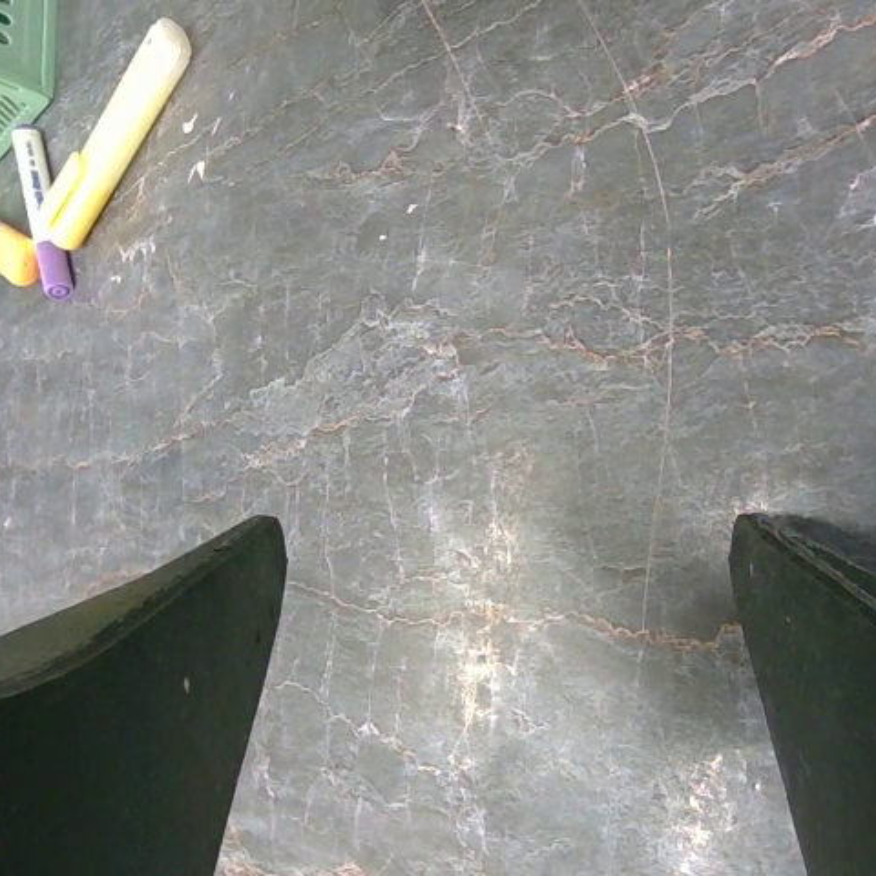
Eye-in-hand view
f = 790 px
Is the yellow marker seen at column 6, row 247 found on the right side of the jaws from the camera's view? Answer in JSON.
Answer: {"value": false}
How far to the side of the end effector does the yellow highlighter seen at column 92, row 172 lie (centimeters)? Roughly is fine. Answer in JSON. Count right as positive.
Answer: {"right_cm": -19}
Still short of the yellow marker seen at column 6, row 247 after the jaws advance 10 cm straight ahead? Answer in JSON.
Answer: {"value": true}
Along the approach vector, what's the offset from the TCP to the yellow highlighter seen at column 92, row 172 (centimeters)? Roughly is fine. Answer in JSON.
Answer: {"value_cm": 23}
